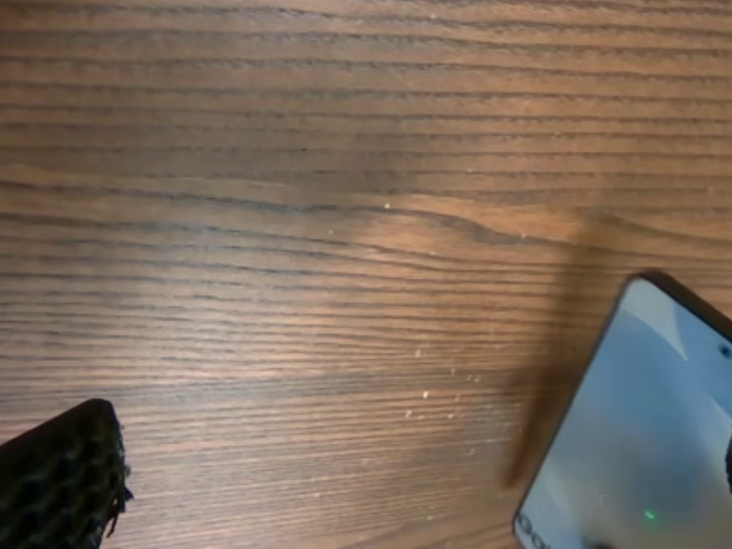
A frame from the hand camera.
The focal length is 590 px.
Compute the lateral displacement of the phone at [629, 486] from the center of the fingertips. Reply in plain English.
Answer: That's 8.1 cm right.
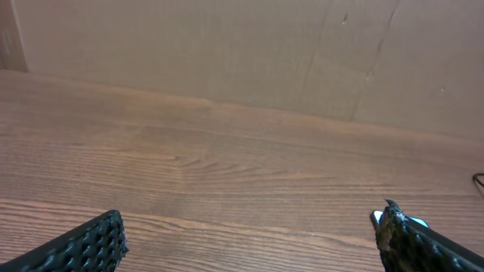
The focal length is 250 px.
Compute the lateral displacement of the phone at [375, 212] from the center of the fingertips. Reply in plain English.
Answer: That's 19.2 cm right.
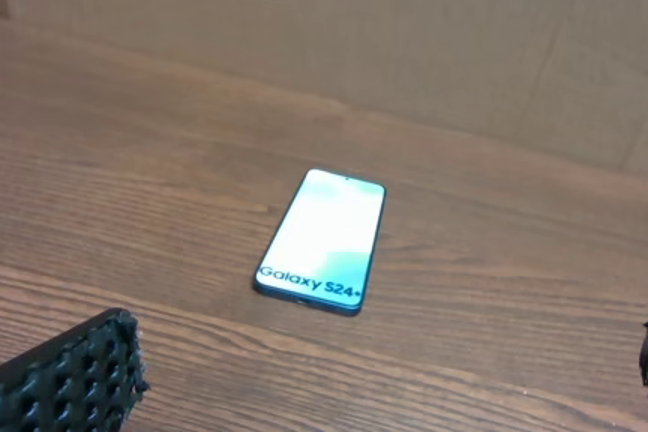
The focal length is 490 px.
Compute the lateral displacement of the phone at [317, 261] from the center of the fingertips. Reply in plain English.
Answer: That's 4.1 cm left.
